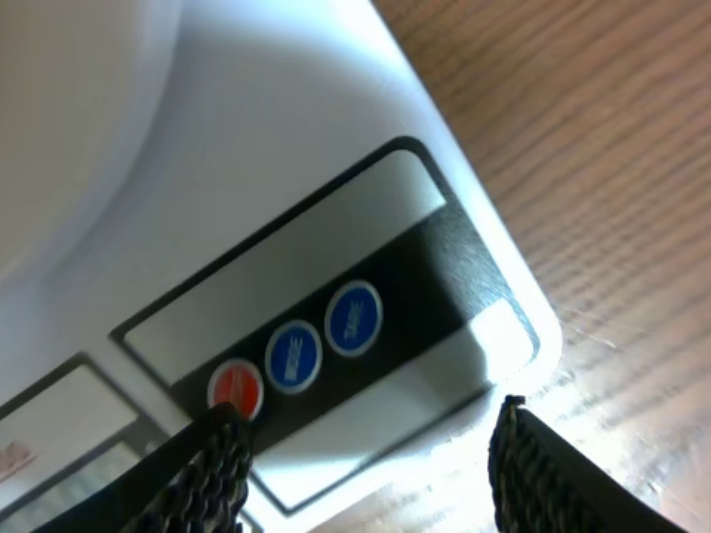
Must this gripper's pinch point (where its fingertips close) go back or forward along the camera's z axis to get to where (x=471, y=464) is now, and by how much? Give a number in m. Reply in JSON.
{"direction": "forward", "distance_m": 0.024}

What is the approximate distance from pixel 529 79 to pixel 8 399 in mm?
121

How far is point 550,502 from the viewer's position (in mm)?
68

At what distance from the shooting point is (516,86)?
0.102 metres

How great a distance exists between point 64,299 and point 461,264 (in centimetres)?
7.2

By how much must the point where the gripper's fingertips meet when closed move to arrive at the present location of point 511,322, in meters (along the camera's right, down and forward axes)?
(0.028, -0.023, 0.000)

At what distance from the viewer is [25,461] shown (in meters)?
0.095

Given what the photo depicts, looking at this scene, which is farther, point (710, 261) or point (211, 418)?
point (710, 261)

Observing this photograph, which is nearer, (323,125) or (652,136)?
(323,125)

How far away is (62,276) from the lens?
86mm

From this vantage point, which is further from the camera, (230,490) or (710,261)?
(710,261)

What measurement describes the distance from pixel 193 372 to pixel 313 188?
0.137 feet

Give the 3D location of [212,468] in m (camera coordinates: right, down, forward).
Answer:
(-0.023, 0.032, 0.077)

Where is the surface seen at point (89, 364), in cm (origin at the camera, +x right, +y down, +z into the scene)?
(-4.9, 1.8, 9.1)

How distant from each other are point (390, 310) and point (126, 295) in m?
0.048

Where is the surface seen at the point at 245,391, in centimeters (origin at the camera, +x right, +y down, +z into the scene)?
(-2.1, 2.4, 9.5)

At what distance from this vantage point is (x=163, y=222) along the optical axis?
85 millimetres

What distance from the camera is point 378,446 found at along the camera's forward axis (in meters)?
0.101

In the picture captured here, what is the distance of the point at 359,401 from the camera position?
97mm

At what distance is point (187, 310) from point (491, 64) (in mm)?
79

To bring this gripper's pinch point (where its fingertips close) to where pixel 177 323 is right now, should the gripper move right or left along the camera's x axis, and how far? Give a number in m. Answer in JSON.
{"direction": "left", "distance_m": 0.036}

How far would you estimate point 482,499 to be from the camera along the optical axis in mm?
121

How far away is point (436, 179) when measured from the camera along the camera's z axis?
0.086m

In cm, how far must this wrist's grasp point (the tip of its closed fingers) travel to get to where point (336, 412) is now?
0.8
